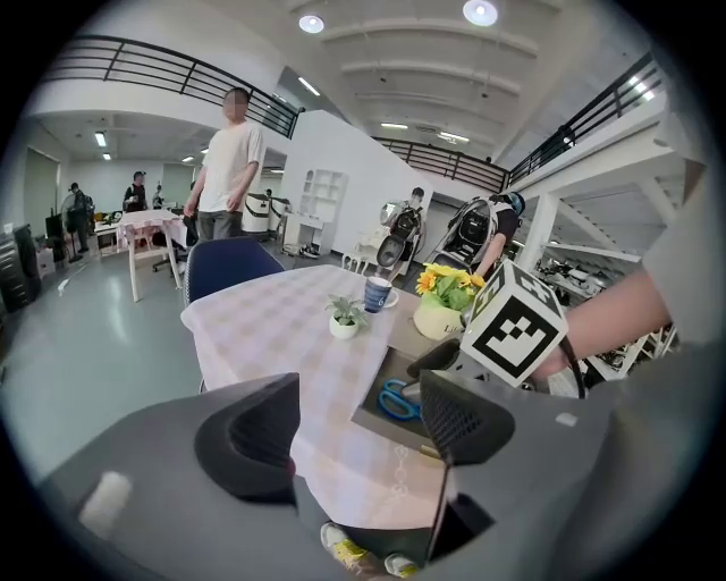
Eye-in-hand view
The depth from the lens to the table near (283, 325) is 0.34 m.
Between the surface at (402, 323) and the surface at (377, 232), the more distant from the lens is the surface at (377, 232).
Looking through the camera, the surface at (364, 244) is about 3.45 m away.
